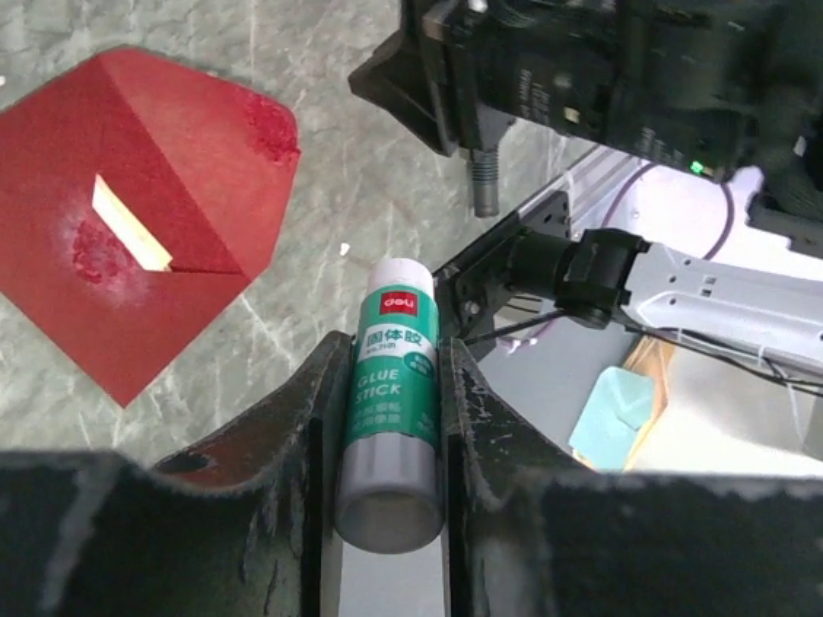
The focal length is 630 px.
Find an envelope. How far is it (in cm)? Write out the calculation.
Pixel: (139, 130)
Opposite edges: (6, 296), (222, 80)
Size in pixels = sqrt((222 - 6)^2 + (296 - 80)^2) = 305 px
Physical size: about 16.1 cm
Depth = focal length * physical size / size in pixels = 630 * 16.1 / 305 = 33.3 cm
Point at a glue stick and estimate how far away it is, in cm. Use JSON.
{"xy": [388, 502], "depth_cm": 10.4}
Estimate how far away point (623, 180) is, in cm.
81.2
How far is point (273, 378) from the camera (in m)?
0.46
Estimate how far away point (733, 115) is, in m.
0.22
